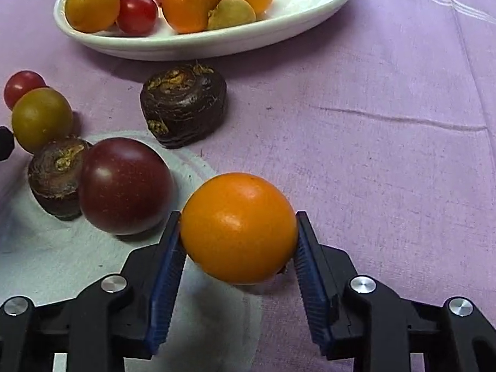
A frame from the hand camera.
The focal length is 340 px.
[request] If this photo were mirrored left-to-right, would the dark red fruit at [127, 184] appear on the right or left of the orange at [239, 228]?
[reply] right
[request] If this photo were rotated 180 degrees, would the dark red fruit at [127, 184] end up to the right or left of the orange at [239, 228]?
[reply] right
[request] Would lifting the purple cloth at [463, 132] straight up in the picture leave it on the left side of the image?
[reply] no
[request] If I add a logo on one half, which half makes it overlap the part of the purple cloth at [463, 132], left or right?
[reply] right
